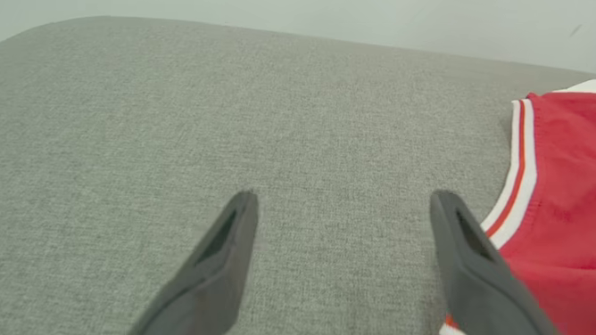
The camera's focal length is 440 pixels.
Give me the range from the camera to point (x=20, y=282). (Unit: centimetres)
Answer: 17.7 centimeters
Give me the range from the camera to point (x=214, y=325). (Unit: centimetres)
Answer: 8.1 centimeters
Give me the range from the camera to point (x=550, y=36). (Unit: centimetres)
Answer: 55.1 centimeters
Give me the range from the camera to point (x=162, y=261). (Unit: centimetres)
Answer: 18.5 centimeters
